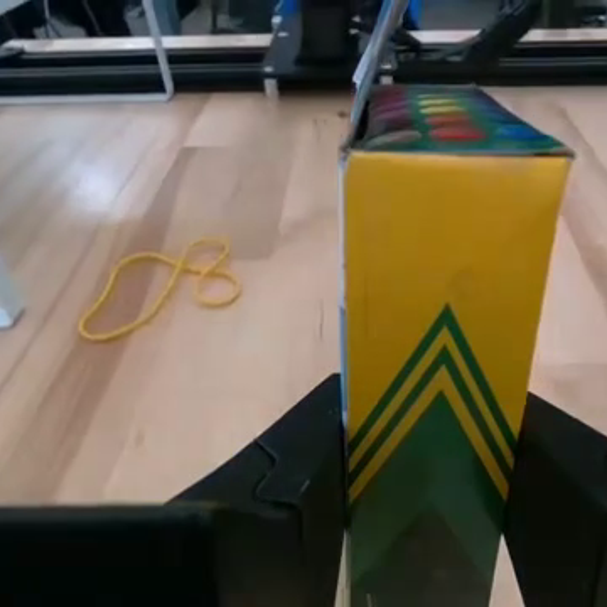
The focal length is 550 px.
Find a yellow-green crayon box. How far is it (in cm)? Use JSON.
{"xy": [456, 171], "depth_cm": 6.2}
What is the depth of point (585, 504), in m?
0.063
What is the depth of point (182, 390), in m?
0.251
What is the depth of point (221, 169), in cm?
40.6
